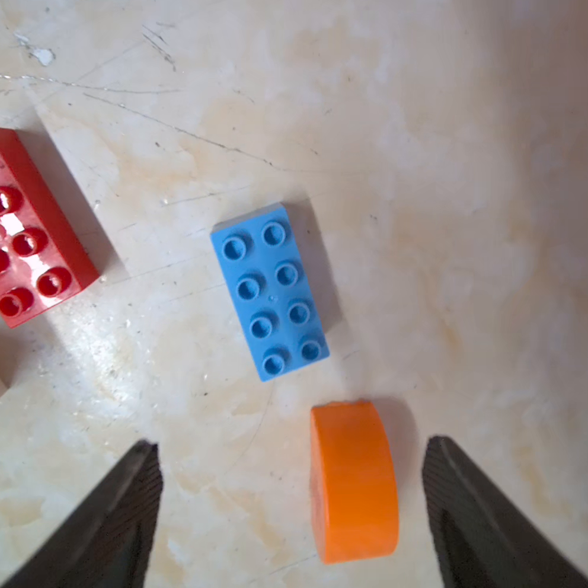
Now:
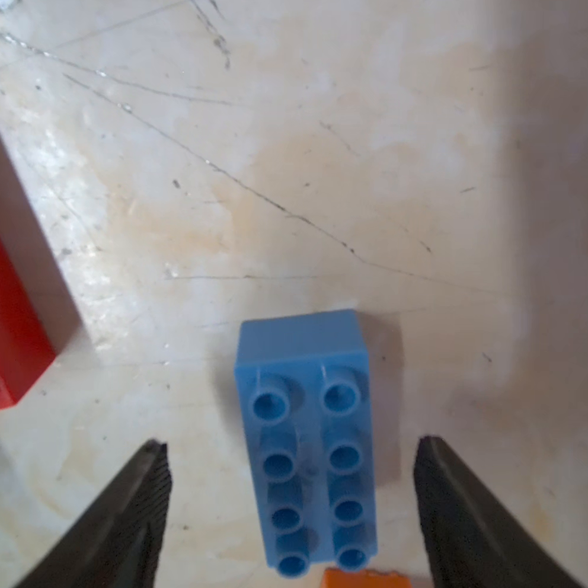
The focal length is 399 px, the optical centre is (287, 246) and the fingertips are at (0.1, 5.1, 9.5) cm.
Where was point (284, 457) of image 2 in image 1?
[250, 283]
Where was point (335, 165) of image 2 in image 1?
[247, 113]
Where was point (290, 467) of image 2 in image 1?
[255, 291]
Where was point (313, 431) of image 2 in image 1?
[265, 266]
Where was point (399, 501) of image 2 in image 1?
[347, 340]
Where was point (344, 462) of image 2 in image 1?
[286, 278]
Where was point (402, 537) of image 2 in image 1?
[358, 370]
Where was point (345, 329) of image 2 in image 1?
[273, 205]
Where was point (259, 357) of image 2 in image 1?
[223, 228]
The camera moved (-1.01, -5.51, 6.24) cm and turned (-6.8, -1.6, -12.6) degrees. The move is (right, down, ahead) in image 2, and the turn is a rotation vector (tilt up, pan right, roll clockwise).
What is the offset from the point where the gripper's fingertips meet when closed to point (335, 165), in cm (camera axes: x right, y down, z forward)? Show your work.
Same point in image 1: (247, 113)
Lens distortion: small, but non-square pixels can throw off triangulation
Estimated depth ≈ 9.9 cm
Right of the camera = (x - centre x) × depth / focal length = (335 - 287) × 9.9 / 399 = 1.2 cm
Down from the camera = (y - centre y) × depth / focal length = (165 - 246) × 9.9 / 399 = -2.0 cm
From the fingertips = (right, down, depth) - fingertips = (1.2, -2.0, 9.9) - (0.1, 5.1, 9.5) = (1.1, -7.1, 0.4) cm
Between the fingers? no
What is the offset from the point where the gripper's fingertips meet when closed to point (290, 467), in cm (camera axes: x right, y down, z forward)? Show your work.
Same point in image 1: (255, 291)
Lens distortion: small
Corrected for the turn = (255, 291) rotated by (6.8, 1.6, 12.6) degrees = (262, 237)
Parallax in y = 237 - 467 = -230 px
Pixels from centre = 237 - 246 = -9 px
Depth = (focal length × move down - pixels from centre × move ahead) / parallax = (399 × (-5.51) - (-9) × 6.24) / (-230) = (-2198.49 - (-56.16)) / (-230) = -2142.33 / (-230) = 9.3 cm
Right of the camera ≈ 0.1 cm
Down from the camera ≈ 4.8 cm
From the fingertips = (right, down, depth) - fingertips = (0.1, 4.8, 9.3) - (0.1, 5.1, 9.5) = (0.0, -0.3, -0.2) cm
Between the fingers? yes
